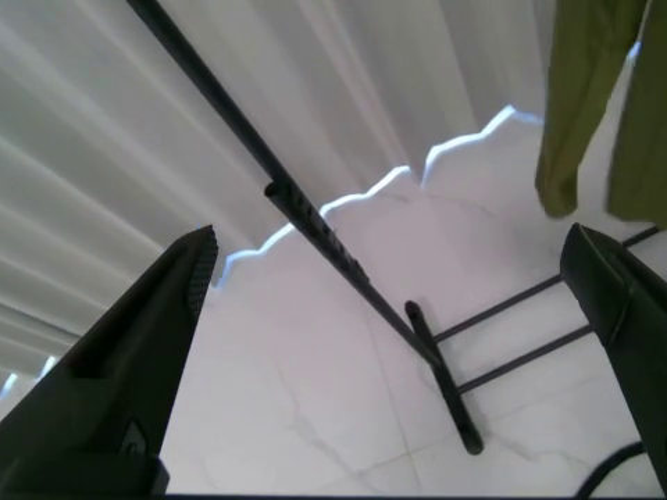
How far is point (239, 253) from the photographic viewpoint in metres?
1.61

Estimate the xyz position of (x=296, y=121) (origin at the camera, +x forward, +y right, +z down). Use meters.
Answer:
(1.265, -0.101, -0.359)

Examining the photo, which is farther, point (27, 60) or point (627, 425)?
point (27, 60)

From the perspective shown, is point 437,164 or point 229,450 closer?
point 229,450

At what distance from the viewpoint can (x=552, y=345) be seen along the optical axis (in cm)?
99.2

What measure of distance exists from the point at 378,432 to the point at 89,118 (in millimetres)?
1044

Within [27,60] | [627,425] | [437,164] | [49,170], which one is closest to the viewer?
[627,425]

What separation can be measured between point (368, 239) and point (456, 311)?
0.38 meters

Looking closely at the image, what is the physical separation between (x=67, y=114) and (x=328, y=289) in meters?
0.82

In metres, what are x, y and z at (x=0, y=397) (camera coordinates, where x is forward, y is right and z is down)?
(1.781, -1.287, 0.575)

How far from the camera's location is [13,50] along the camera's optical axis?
0.98 meters

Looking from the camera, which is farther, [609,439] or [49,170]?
[49,170]

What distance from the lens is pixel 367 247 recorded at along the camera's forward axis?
138.6 centimetres

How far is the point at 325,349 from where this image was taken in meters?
1.26

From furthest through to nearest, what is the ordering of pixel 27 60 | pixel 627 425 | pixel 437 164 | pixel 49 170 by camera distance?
pixel 437 164, pixel 49 170, pixel 27 60, pixel 627 425

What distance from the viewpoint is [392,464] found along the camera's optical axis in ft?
3.36

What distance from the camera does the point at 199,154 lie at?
49.69 inches

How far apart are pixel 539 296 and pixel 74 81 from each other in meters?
1.20

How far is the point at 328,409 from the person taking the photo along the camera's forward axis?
1.17 meters

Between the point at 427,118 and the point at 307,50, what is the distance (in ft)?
1.39

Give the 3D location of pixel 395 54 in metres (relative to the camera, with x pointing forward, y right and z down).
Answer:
(1.159, 0.162, -0.506)

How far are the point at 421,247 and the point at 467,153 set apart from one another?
359mm

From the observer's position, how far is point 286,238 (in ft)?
5.13
